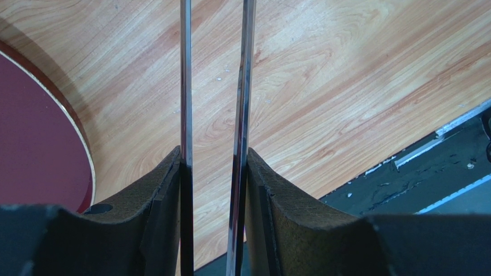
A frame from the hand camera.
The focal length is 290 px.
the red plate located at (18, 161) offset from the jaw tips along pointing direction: 3 in
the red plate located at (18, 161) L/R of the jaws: left
